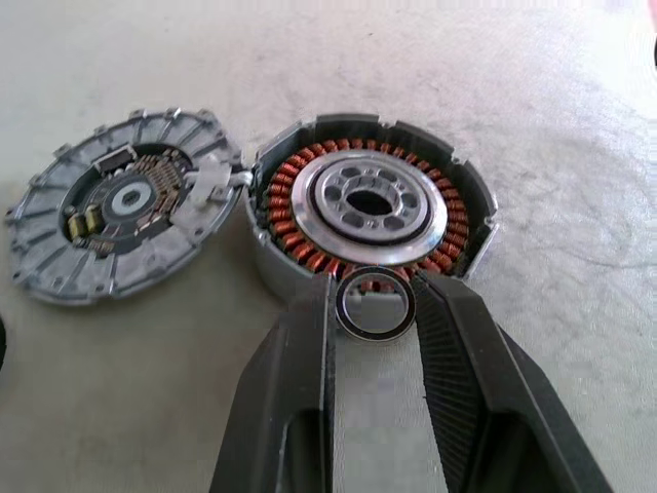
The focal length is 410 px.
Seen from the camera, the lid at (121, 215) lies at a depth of 14.4cm.
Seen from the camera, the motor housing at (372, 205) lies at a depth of 15.0cm.
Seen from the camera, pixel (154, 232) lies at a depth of 13.4cm.
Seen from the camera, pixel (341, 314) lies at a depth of 12.2cm.
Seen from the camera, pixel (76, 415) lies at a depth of 11.7cm.
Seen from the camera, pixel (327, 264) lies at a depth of 12.9cm.
